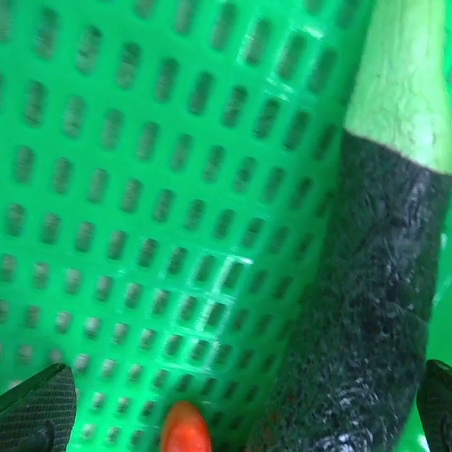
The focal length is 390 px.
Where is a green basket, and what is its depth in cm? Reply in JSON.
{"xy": [127, 160], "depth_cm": 8.3}
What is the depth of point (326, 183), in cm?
9.4
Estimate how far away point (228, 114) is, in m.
0.082
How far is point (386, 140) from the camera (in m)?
0.077
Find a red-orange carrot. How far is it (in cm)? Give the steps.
Position in the image: (185, 450)
Edge pixels: (161, 441), (210, 441)
Span in the image = 210 - 161 = 49 px
True span ~ 1.4 cm
Distance from the camera = focal length * true span / span in the image = 390 * 1.4 / 49 = 11.1 cm
